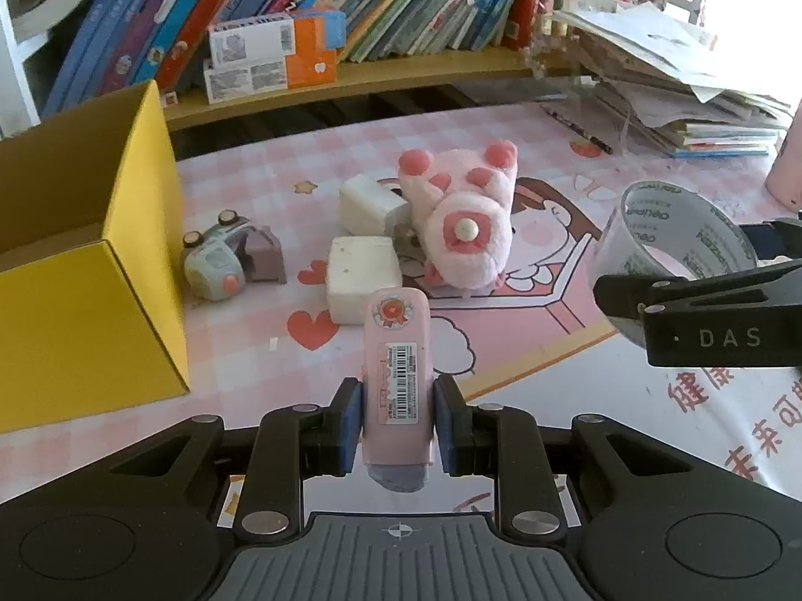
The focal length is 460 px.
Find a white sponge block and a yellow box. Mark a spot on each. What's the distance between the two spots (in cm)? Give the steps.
White sponge block: pixel (364, 266), depth: about 28.8 cm
Yellow box: pixel (45, 238), depth: about 34.3 cm
Offset across the image: about 31.8 cm
Depth offset = 34.3 - 28.8 = 5.5 cm
Total distance = sqrt(offset across the image^2 + depth offset^2) = sqrt(31.8^2 + 5.5^2) = 32.3 cm
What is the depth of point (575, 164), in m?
0.451
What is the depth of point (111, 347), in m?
0.199
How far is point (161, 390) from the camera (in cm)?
23.6
